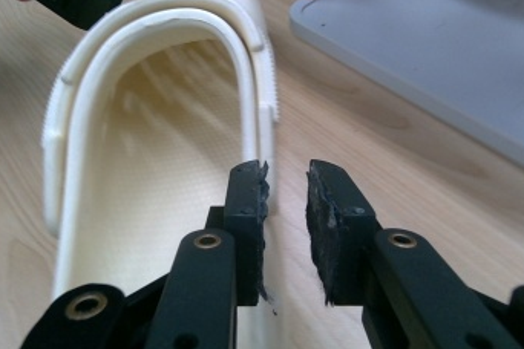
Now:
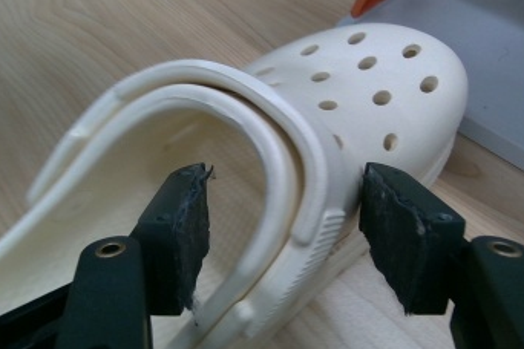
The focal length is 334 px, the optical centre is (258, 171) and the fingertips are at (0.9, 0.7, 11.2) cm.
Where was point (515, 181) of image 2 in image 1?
[438, 131]
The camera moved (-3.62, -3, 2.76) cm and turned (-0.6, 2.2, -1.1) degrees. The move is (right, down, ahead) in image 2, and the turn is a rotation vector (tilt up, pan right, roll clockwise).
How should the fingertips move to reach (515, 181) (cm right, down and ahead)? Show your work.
In image 1: (438, 131)
Lens distortion: small
Corrected for the turn = (438, 131) rotated by (0.6, -2.2, 1.1) degrees = (423, 132)
Shift in x = 423 − 515 = -92 px
Pixels from centre = 423 − 258 = 165 px
Depth = (focal length × move right − pixels from centre × move ahead) / shift = (334 × (-3.62) − 165 × 2.76) / (-92) = (-1209.08 − 455.4) / (-92) = -1664.48 / (-92) = 18.1 cm
Right of the camera ≈ 14.1 cm
Down from the camera ≈ 0.6 cm
From the fingertips = (right, down, depth) − fingertips = (14.1, 0.6, 18.1) − (0.9, 0.7, 11.2) = (13.2, -0.1, 6.9) cm
Would closing now pinch that exact spot? no
